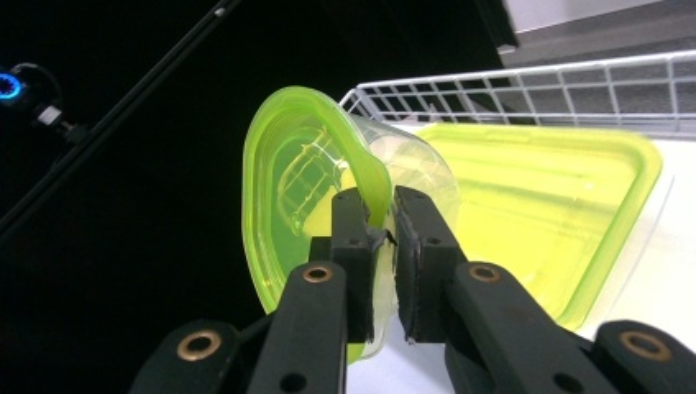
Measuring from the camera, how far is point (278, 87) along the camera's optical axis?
4.016 feet

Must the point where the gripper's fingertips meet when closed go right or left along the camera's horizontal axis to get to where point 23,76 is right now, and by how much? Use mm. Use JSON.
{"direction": "left", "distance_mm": 799}

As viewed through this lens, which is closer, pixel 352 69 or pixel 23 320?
pixel 23 320

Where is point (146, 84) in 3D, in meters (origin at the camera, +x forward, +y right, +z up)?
(0.991, -0.560, 0.313)

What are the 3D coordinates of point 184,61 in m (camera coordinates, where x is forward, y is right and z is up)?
(1.038, -0.476, 0.395)

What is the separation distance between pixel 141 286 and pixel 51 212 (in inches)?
13.14

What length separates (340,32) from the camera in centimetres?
130.9

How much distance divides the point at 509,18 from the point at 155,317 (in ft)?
6.327

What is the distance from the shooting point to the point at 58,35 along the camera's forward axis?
2.903ft

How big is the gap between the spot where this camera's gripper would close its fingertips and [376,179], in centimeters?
1.3

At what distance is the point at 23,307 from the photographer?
3.201 ft

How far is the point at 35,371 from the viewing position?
1.021 m

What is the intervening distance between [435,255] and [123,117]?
1118 millimetres

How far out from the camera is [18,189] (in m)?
0.906

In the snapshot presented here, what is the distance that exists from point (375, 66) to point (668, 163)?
1.323 m

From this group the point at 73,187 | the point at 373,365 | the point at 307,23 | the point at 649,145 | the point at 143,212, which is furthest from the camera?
the point at 307,23

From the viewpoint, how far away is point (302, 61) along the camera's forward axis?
4.109 feet

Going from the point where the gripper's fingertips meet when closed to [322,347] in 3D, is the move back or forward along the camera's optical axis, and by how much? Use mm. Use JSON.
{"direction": "back", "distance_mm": 57}

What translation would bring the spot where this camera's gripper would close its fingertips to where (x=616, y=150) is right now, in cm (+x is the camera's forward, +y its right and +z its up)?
(5.7, 12.0, 2.9)

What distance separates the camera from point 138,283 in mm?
1124

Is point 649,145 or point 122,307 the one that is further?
point 122,307

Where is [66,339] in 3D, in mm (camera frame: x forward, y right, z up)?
(1048, -831, -422)

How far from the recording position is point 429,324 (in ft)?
0.264

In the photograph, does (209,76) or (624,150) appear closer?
(624,150)

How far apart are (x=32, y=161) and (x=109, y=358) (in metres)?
0.638

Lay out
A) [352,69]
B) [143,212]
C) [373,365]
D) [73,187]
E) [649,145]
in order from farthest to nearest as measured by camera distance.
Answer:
[352,69] > [143,212] > [73,187] > [373,365] > [649,145]

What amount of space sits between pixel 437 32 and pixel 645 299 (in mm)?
1257
